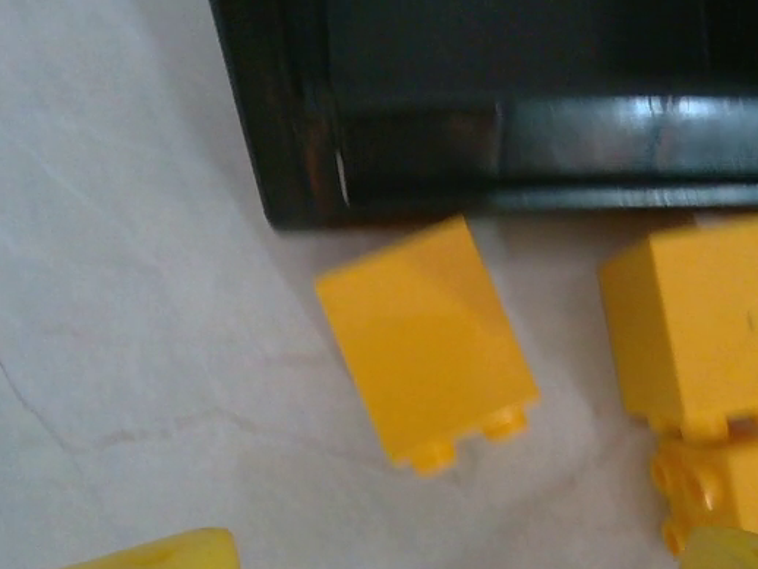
Is the gripper to the left or right of the black container at (392, 101) in the image?
Answer:
right
Would the gripper's straight-line trajectory pass within 14 mm of the yellow plastic brick at (414, 313)?
Answer:
no
In this photo, which way must the yellow plastic brick at (414, 313) travel vertically to reach the black container at (392, 101): up or down?
Answer:
up
